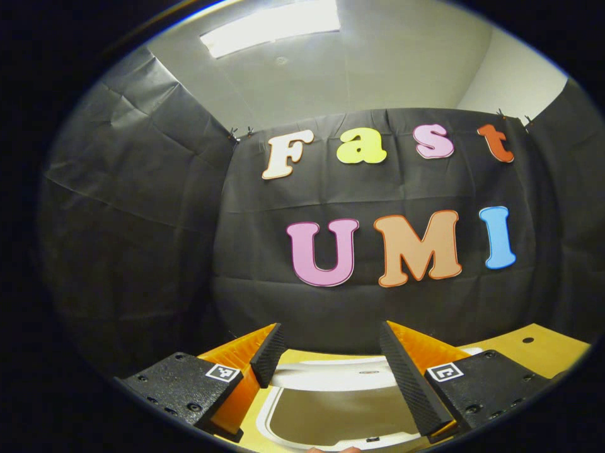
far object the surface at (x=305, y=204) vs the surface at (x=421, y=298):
The surface at (x=305, y=204)
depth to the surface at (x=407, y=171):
706 millimeters
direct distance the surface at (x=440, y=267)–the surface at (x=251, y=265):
788 millimeters
